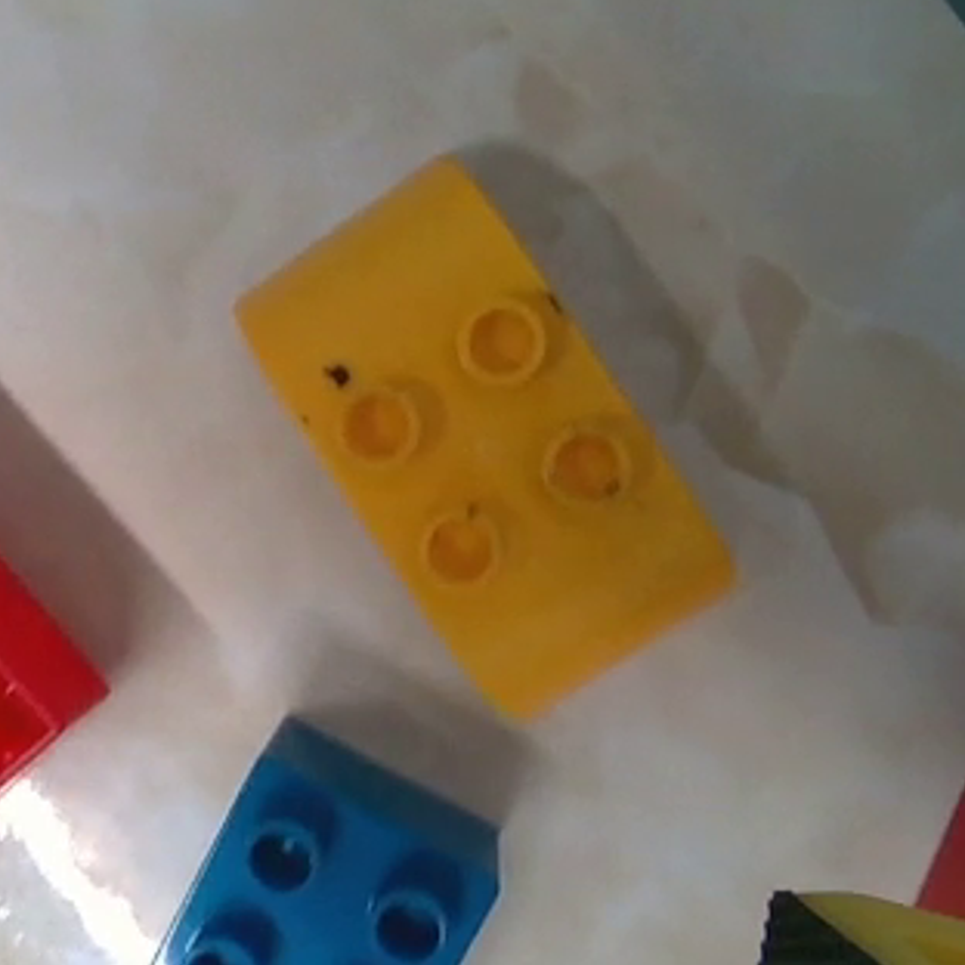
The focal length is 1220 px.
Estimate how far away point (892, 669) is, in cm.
14.7
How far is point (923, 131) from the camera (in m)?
0.14
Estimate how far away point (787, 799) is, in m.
0.15
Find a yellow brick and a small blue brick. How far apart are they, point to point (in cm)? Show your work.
Yellow brick: pixel (480, 437), depth ≈ 13.4 cm
Small blue brick: pixel (335, 910), depth ≈ 13.9 cm
Offset in the image plane ≈ 5.6 cm
Depth offset = 13.9 - 13.4 = 0.5 cm
Straight-line distance = √(offset in the image plane² + depth offset²) = √(5.6² + 0.5²) = 5.6 cm
